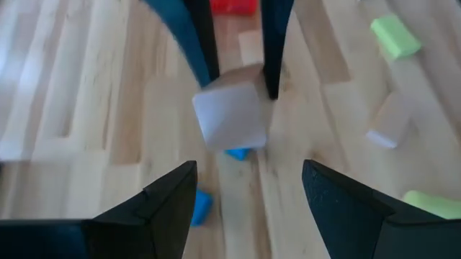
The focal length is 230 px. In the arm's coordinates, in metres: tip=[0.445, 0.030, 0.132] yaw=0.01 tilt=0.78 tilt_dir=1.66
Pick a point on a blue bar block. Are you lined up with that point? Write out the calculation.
Blue bar block: at (204, 198)
Spot straight below the gripper: (253, 208)
Offset right in the image ≈ -0.046 m
Offset up in the image ≈ 0.005 m
Image right, in the arm's axes = (cos(yaw), sin(yaw)) = (cos(0.01), sin(0.01)) = (1.000, 0.010)
Image up, in the arm's axes = (-sin(yaw), cos(yaw)) = (-0.010, 1.000)
Move = offset right × image right + offset up × image up = -0.046 × (1.000, 0.010) + 0.005 × (-0.010, 1.000) = (-0.046, 0.005) m
Goal = tip + move = (0.445, 0.030) + (-0.046, 0.005) = (0.399, 0.035) m
Distance to move = √((-0.046)² + 0.005²) = 0.046 m
Lined up (within 0.02 m)? 0.046 ≥ 0.02, so no
